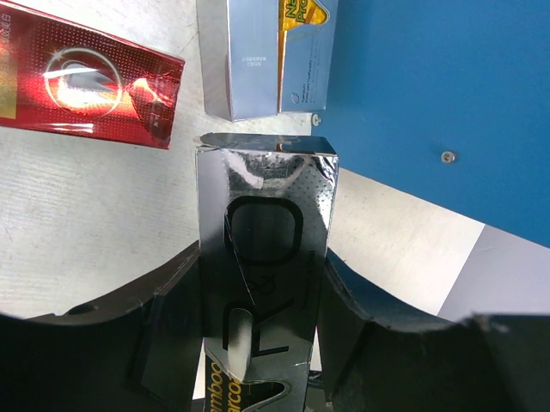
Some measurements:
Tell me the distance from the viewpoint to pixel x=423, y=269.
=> roughly 23.0 in
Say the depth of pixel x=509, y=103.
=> roughly 7.2 in
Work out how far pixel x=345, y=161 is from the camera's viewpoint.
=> roughly 11.6 in
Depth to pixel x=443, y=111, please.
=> roughly 8.4 in
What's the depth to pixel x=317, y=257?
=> roughly 4.4 in
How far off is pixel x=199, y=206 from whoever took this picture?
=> roughly 4.2 in
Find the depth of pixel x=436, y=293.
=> roughly 26.5 in
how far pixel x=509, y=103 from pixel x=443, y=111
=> roughly 1.5 in
